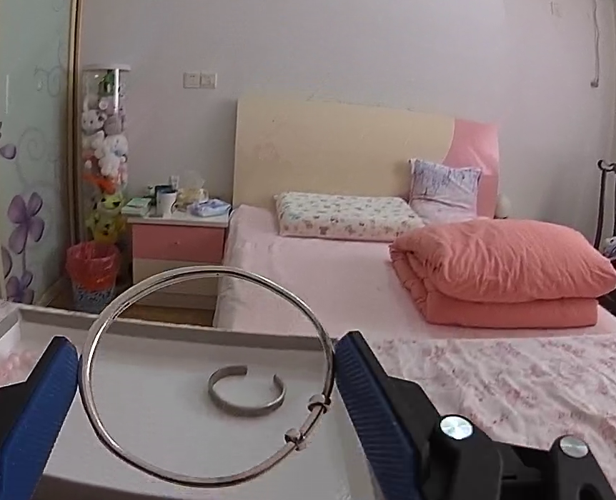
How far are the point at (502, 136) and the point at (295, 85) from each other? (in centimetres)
roughly 126.6 cm

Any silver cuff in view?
yes

